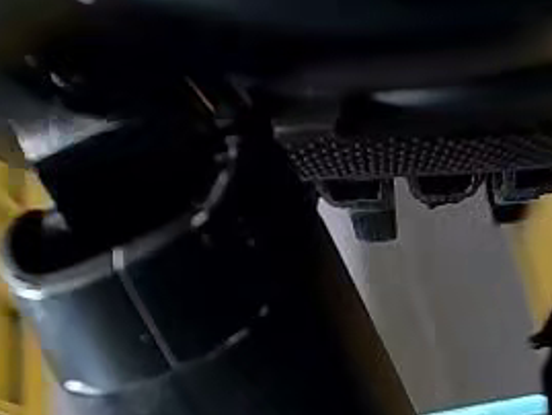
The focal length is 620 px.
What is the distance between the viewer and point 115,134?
0.06 m

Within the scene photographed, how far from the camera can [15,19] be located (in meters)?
0.06

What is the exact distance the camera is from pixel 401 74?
0.181 ft

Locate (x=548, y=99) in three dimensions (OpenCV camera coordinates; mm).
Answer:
(26, -10, 58)

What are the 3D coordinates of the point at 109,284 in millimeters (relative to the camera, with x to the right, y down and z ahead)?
(-14, 7, 56)

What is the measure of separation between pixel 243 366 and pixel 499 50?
0.04m

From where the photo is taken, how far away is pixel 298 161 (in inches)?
3.31

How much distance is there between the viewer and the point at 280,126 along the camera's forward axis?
0.07 meters

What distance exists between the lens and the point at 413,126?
0.07 metres

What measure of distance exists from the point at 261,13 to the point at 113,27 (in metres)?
0.01

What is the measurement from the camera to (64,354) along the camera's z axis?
5.9 centimetres

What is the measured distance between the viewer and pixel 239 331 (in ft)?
0.19

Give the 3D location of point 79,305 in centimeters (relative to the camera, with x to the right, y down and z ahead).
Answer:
(-1.7, 0.9, 5.7)

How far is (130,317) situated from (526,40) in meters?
0.04

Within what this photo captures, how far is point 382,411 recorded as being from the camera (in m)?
0.06
